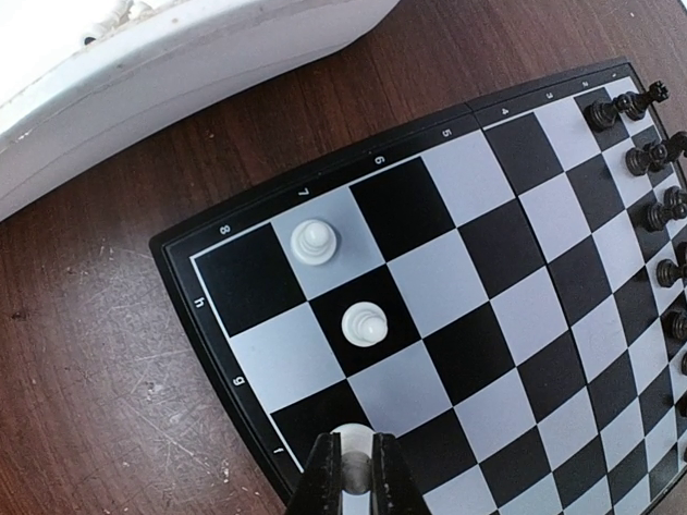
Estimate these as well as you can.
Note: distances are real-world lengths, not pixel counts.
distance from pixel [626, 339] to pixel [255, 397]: 0.175 m.
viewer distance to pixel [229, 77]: 0.114 m.
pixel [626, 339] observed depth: 0.144 m.
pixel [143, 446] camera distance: 0.134 m.
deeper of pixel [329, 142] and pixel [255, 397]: Pixel [329, 142].
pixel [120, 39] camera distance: 0.065 m.
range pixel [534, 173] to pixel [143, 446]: 0.212 m.
